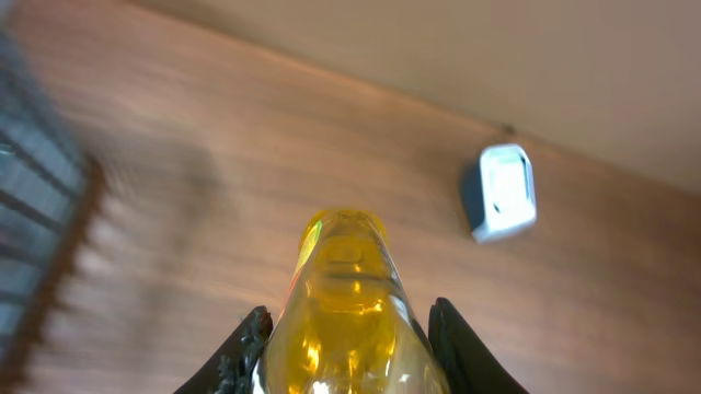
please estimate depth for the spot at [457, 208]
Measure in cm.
Around 57.4 cm.
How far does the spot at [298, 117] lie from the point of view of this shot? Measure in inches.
Around 21.7 in.
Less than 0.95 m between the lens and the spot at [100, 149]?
Yes.
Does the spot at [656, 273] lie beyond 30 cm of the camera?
Yes.
